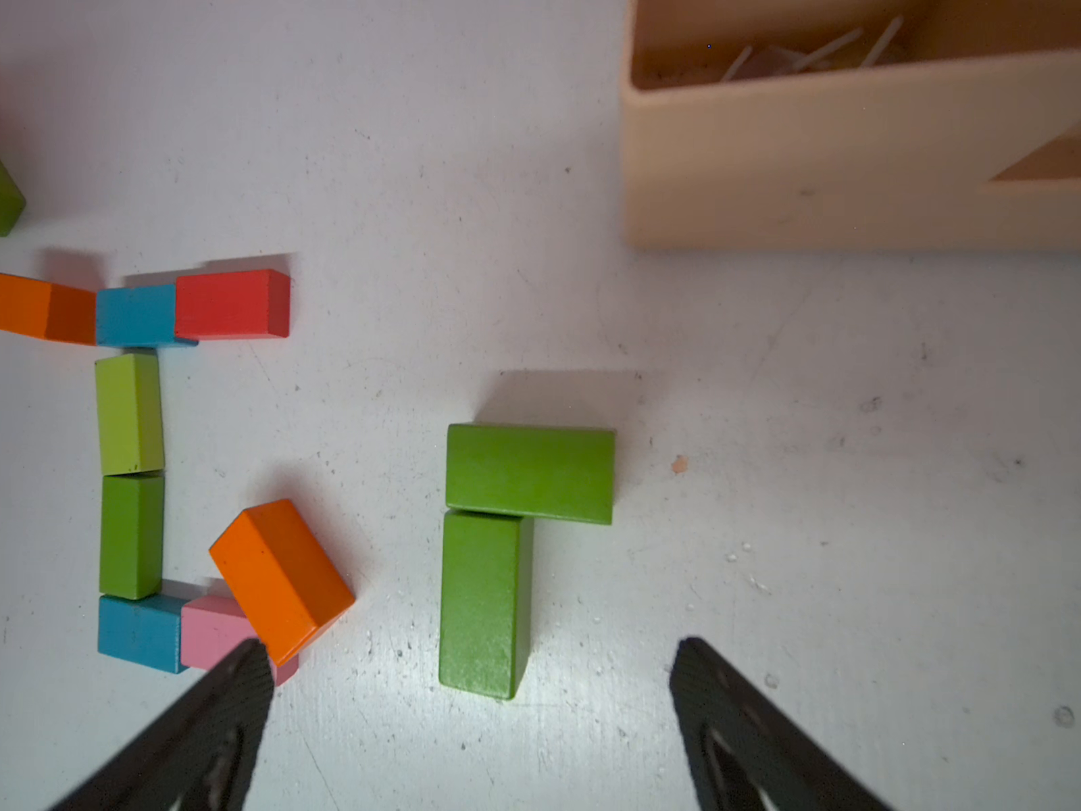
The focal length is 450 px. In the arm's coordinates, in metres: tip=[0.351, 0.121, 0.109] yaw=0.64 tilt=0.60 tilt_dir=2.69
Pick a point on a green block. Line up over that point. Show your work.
Green block: pixel (487, 542)
Where the gripper would land: (550, 550)
Error right in the image ≈ -0.019 m
Error up in the image ≈ 0.008 m
Image right, in the arm's axes = (cos(yaw), sin(yaw)) = (cos(0.64), sin(0.64)) = (0.802, 0.597)
Image up, in the arm's axes = (-sin(yaw), cos(yaw)) = (-0.597, 0.802)
Move = error right × image right + error up × image up = -0.019 × (0.802, 0.597) + 0.008 × (-0.597, 0.802) = (-0.020, -0.005) m
Goal = tip + move = (0.351, 0.121) + (-0.020, -0.005) = (0.331, 0.116) m
Length of the move = √((-0.020)² + (-0.005)²) = 0.021 m
Lined up already (within 0.02 m)? 0.021 ≥ 0.02, so no
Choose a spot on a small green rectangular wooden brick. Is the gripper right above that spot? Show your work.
Small green rectangular wooden brick: pixel (514, 471)
Where the gripper would land: (550, 550)
Error right in the image ≈ -0.008 m
Error up in the image ≈ 0.032 m
Image right, in the arm's axes = (cos(yaw), sin(yaw)) = (cos(0.64), sin(0.64)) = (0.802, 0.597)
Image up, in the arm's axes = (-sin(yaw), cos(yaw)) = (-0.597, 0.802)
Move = error right × image right + error up × image up = -0.008 × (0.802, 0.597) + 0.032 × (-0.597, 0.802) = (-0.026, 0.021) m
Goal = tip + move = (0.351, 0.121) + (-0.026, 0.021) = (0.325, 0.142) m
Length of the move = √((-0.026)² + 0.021²) = 0.033 m
Lined up (within 0.02 m)? 0.033 ≥ 0.02, so no
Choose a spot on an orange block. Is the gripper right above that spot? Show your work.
Orange block: pixel (284, 581)
Where the gripper would land: (550, 550)
Error right in the image ≈ -0.109 m
Error up in the image ≈ -0.015 m
Image right, in the arm's axes = (cos(yaw), sin(yaw)) = (cos(0.64), sin(0.64)) = (0.802, 0.597)
Image up, in the arm's axes = (-sin(yaw), cos(yaw)) = (-0.597, 0.802)
Move = error right × image right + error up × image up = -0.109 × (0.802, 0.597) + (-0.015) × (-0.597, 0.802) = (-0.078, -0.077) m
Goal = tip + move = (0.351, 0.121) + (-0.078, -0.077) = (0.273, 0.044) m
Length of the move = √((-0.078)² + (-0.077)²) = 0.110 m
Lined up (within 0.02 m)? 0.110 ≥ 0.02, so no
